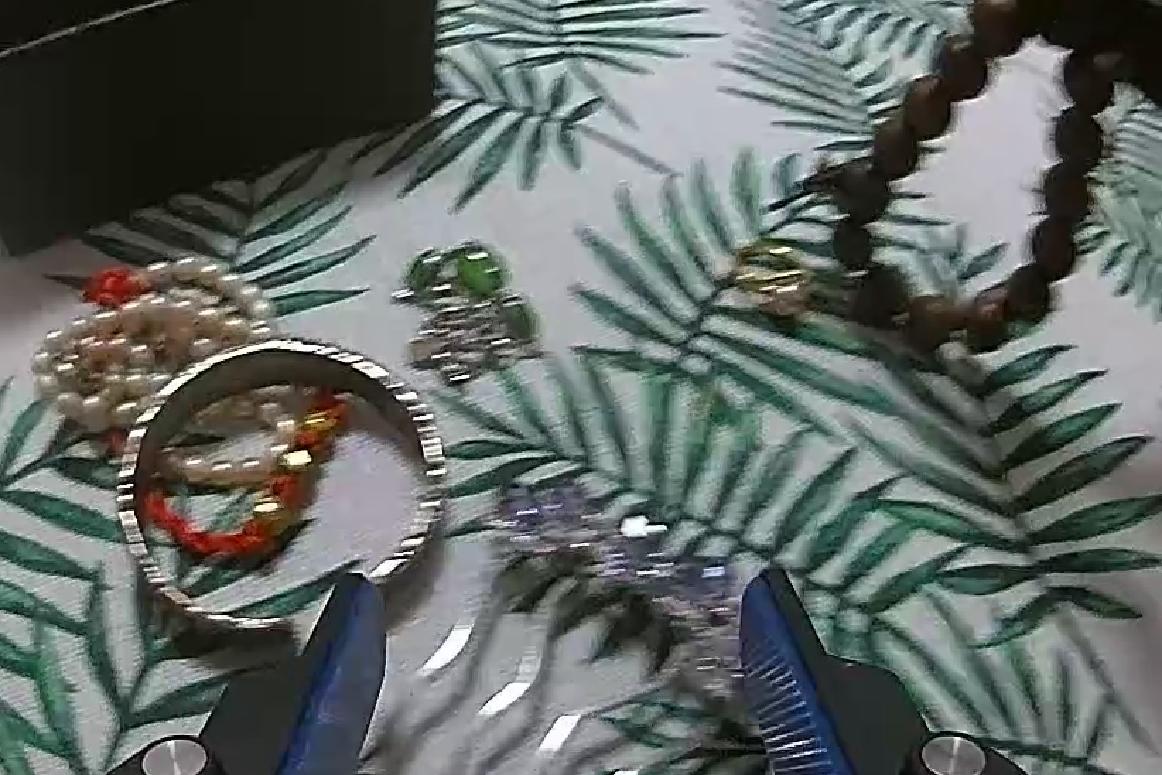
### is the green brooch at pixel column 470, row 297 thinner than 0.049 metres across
Yes

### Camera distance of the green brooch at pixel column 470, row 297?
19.5 centimetres

